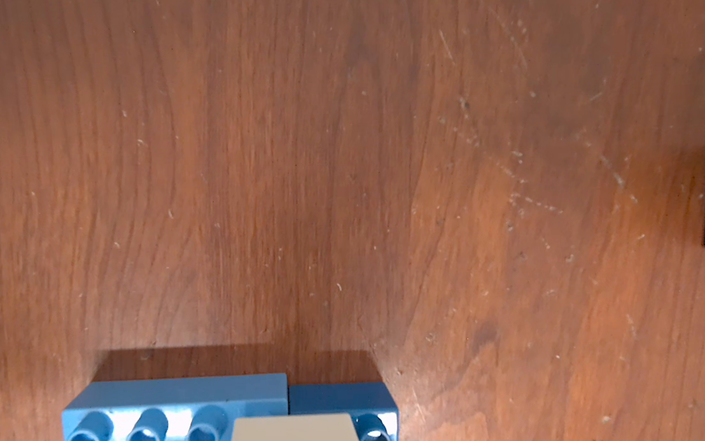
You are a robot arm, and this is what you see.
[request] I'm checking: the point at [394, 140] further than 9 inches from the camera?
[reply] nope
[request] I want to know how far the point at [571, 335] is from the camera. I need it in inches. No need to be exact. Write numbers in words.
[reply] six inches
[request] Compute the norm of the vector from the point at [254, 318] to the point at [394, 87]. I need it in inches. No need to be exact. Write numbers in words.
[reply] three inches
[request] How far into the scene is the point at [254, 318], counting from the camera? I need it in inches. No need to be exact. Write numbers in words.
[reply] five inches
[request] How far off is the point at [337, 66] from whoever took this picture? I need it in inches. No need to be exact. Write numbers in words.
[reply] five inches
